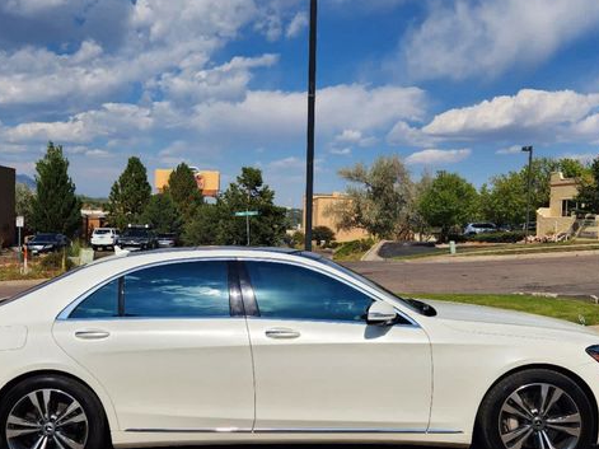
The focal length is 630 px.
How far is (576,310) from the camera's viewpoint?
35.8ft

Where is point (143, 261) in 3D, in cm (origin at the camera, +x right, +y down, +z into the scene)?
(-108, 26, 432)

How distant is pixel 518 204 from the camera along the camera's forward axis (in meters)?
76.6

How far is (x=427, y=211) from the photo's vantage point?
55.7 meters

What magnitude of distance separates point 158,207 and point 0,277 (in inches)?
1124

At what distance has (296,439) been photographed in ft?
13.4

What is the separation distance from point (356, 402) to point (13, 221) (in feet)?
195

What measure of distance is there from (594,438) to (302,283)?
2168 millimetres

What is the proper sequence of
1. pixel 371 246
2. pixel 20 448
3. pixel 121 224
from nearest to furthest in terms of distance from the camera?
pixel 20 448 → pixel 371 246 → pixel 121 224

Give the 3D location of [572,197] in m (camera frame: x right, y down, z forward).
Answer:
(20.41, -1.97, 48.38)

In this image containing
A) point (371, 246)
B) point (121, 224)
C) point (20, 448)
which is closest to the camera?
point (20, 448)

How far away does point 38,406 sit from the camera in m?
3.97

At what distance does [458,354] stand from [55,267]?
23831 millimetres

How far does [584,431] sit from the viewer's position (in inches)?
165

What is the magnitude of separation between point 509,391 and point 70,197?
51250mm

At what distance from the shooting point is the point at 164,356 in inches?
158

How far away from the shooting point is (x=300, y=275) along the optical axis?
4.27 meters

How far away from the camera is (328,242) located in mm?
66556

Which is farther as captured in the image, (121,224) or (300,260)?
(121,224)

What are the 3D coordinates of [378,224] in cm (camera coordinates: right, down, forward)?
(668, 2, 5417)

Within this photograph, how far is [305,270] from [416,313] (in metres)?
0.80

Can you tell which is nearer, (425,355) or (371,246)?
(425,355)
